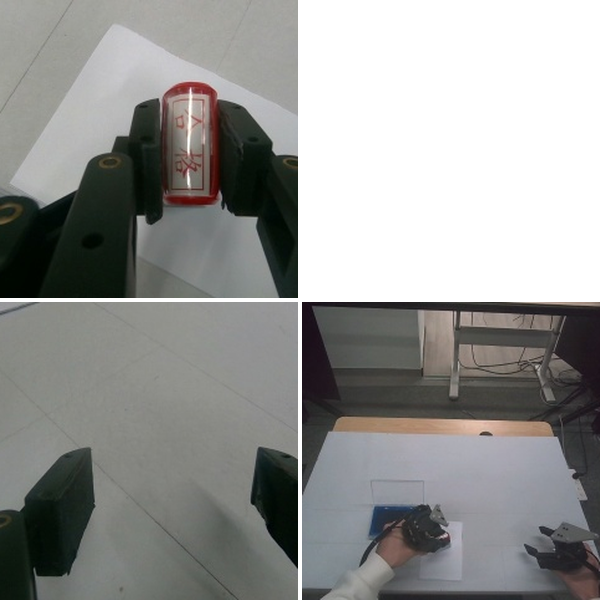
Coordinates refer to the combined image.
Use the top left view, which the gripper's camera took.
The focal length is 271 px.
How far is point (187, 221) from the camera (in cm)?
13.4
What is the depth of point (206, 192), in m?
0.10
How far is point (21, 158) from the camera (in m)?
0.14
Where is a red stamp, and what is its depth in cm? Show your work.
Position in the image: (189, 145)
Opposite edges: (190, 82), (190, 205)
Size in the image = 205 − 82 = 123 px
Real size ≈ 4.7 cm
Distance from the camera = focal length × real size ÷ size in the image = 271 × 4.7 ÷ 123 = 10.4 cm
